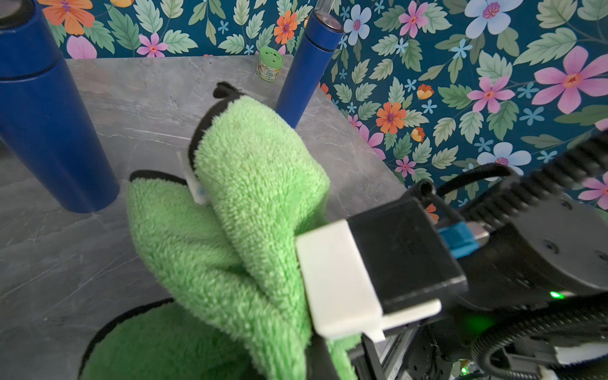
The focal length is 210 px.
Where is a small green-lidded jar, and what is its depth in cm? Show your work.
Position in the image: (271, 60)
Edge pixels: (262, 78), (274, 49)
Apparent span = √((274 − 262)² + (78 − 49)²) = 31 px
Physical span ≈ 8.7 cm
Distance from the camera = focal length × physical span ÷ apparent span = 210 × 8.7 ÷ 31 = 58.9 cm
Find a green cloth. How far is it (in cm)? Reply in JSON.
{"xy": [273, 190], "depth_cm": 7.9}
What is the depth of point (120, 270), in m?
0.258
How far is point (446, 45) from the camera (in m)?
0.468
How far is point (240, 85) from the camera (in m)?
0.523
